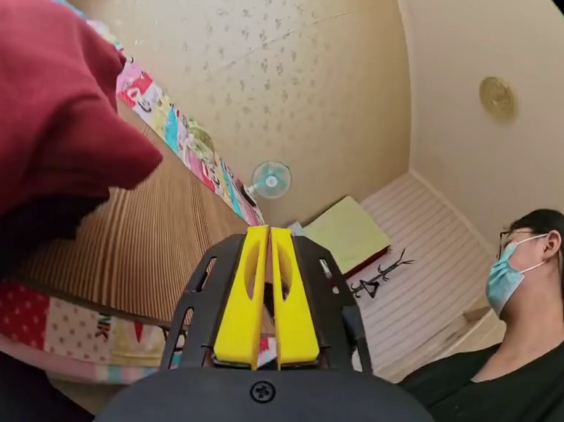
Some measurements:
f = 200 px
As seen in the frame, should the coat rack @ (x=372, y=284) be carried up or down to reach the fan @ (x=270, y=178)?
up
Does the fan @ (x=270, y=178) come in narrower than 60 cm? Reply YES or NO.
YES
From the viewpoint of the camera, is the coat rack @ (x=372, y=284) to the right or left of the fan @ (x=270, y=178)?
right
